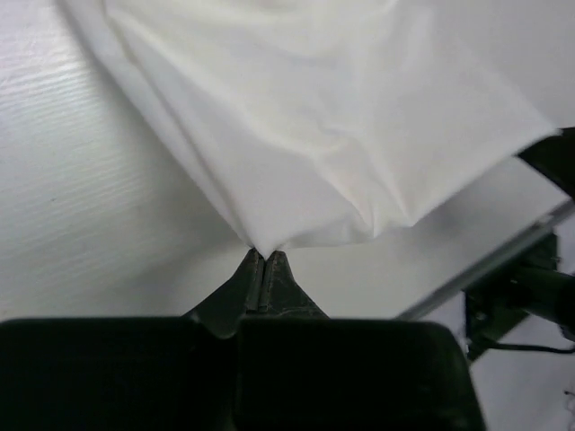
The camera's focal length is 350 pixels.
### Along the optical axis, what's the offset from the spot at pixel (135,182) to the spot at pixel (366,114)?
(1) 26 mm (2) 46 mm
2

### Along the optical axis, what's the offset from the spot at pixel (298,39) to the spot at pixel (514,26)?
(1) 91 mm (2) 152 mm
2

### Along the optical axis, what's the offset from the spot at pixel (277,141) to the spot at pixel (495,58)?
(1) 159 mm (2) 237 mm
1

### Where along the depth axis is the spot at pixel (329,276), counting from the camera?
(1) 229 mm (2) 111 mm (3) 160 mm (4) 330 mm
4

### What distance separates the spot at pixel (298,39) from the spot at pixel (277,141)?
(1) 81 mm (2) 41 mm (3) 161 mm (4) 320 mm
1

